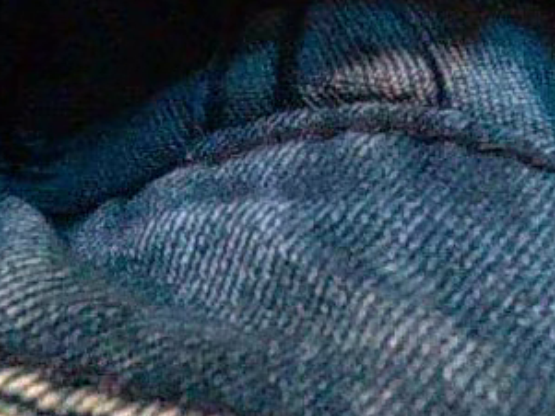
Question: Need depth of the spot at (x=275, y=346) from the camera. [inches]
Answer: 2.4 in

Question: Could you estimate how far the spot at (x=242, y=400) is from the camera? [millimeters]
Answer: 58 mm

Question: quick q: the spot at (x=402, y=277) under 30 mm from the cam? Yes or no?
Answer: no

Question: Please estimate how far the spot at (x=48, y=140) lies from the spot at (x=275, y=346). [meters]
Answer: 0.038 m

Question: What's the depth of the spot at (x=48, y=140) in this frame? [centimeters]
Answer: 8.2 cm

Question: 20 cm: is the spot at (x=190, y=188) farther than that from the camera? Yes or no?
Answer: no

